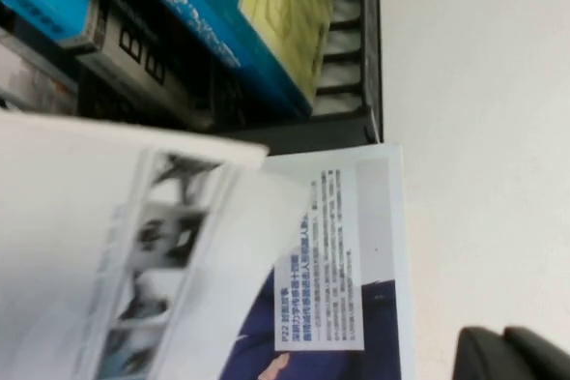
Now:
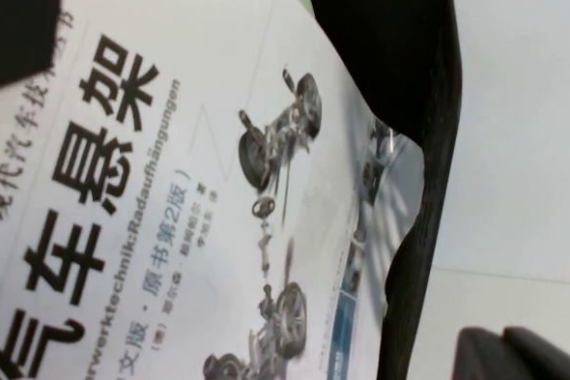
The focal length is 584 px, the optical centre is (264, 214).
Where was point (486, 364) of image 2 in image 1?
on the gripper
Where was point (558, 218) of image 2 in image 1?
out of view
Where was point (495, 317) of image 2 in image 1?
out of view
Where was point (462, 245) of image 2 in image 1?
out of view
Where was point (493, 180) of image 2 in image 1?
out of view
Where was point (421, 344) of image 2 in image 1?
out of view
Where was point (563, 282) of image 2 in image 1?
out of view
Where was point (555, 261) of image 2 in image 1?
out of view
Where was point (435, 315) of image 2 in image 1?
out of view
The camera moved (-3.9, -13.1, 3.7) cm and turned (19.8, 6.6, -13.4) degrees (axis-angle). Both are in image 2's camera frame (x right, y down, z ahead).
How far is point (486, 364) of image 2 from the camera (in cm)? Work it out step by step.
Same point in image 1: it moves with the camera, so can't triangulate
Estimated depth ~ 9.8 cm
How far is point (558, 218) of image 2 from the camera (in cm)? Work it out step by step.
Same point in image 1: out of view, so can't triangulate
Estimated depth ~ 40.9 cm
